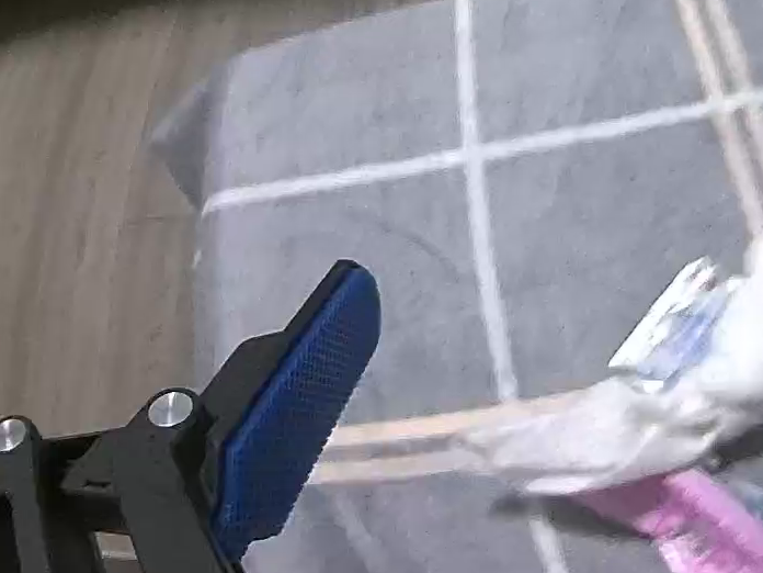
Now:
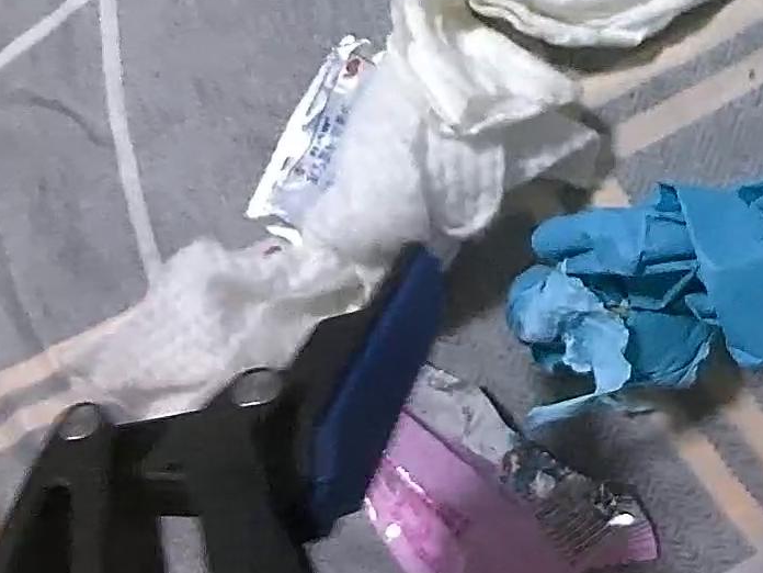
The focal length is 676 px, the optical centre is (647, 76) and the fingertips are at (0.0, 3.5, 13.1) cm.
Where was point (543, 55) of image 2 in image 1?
out of view
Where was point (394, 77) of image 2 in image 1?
[754, 297]
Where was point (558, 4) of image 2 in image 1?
out of view
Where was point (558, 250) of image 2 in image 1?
out of view
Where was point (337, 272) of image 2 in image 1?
[706, 412]
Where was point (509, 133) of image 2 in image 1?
out of view
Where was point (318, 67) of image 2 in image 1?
[674, 275]
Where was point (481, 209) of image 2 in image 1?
out of view
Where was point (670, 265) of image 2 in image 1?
out of view
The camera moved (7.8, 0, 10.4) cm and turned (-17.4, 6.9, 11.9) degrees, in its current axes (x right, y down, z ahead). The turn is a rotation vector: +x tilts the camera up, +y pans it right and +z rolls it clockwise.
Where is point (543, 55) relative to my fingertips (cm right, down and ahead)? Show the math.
Same point in image 1: out of view, so can't triangulate
Depth by eye ≈ 17.4 cm
Right of the camera = (x − centre x) × depth / focal length = (543 − 647) × 17.4 / 676 = -2.7 cm
Down from the camera = (y − centre y) × depth / focal length = (55 − 76) × 17.4 / 676 = -0.5 cm
Offset = (right, down, depth) − fingertips = (-2.7, -0.5, 17.4) − (0.0, 3.5, 13.1) = (-2.7, -4.0, 4.3) cm
Is that point where the fingertips would close? no
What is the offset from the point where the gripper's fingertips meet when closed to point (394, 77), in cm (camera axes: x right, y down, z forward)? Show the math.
Same point in image 1: (754, 297)
Lens distortion: too large to triangulate
Depth by eye ≈ 14.9 cm
Right of the camera ≈ -5.9 cm
Down from the camera ≈ 0.0 cm
Offset = (right, down, depth) − fingertips = (-5.9, 0.0, 14.9) − (0.0, 3.5, 13.1) = (-5.9, -3.5, 1.8) cm
Is that point where the fingertips would close? no
